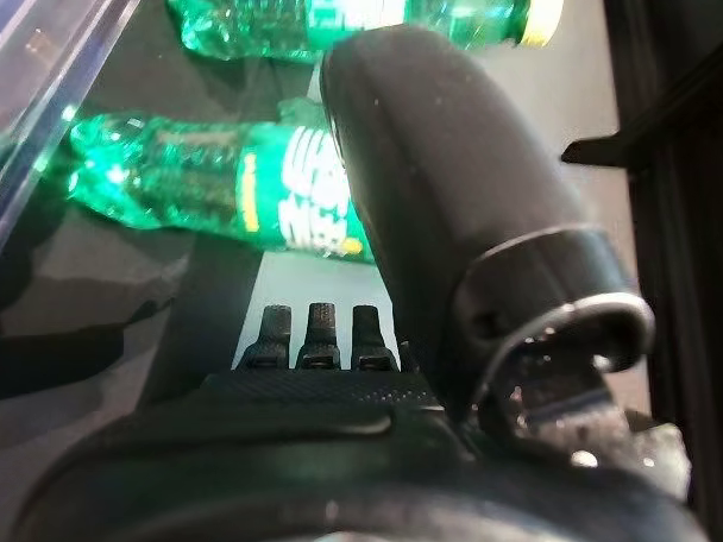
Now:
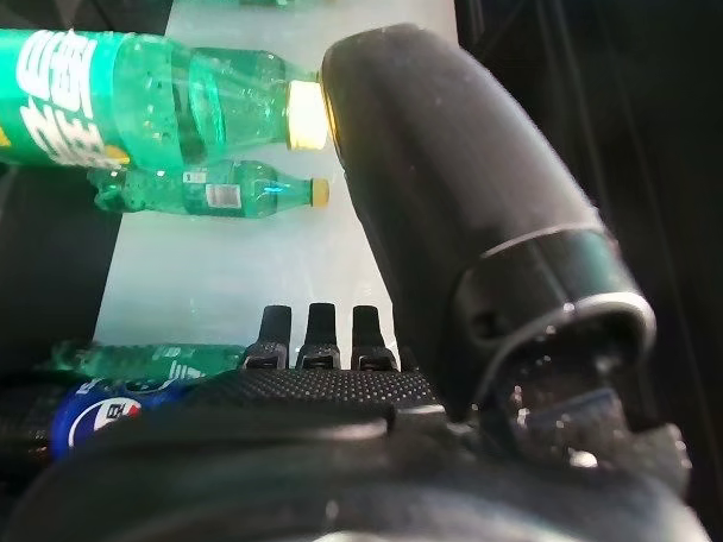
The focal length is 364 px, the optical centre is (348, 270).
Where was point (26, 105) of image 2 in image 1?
[286, 199]
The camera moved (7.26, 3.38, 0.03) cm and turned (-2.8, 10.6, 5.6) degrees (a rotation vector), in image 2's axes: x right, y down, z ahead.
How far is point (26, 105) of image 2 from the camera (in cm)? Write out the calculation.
Match in image 1: (286, 199)
Lens distortion: small
Without the rotation = (286, 199) rotated by (2.8, -10.6, -5.6) degrees = (204, 186)
Shift in x = 204 − 26 = 178 px
Pixels from centre = 204 − 348 = -144 px
Depth = (focal length × move right − pixels from centre × move ahead) / shift = (364 × 7.26 − (-144) × 0.03) / 178 = (2642.64 − (-4.32)) / 178 = 2646.96 / 178 = 14.9 cm
